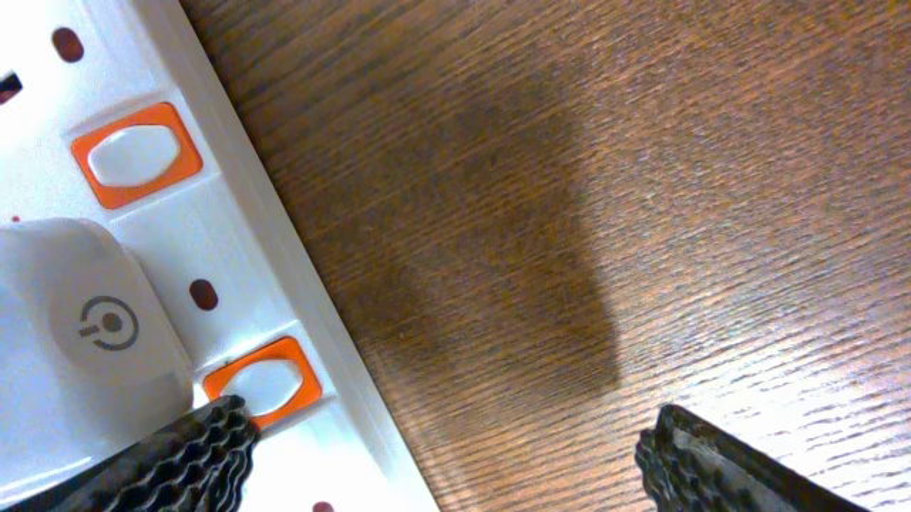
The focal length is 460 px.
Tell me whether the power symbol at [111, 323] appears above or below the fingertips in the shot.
above
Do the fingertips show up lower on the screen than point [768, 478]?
no
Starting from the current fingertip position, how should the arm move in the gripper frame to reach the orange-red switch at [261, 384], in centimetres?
left by 4.0, up by 0.5 and forward by 0.6
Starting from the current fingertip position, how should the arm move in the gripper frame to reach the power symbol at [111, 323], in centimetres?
left by 5.5, up by 3.0 and back by 0.9
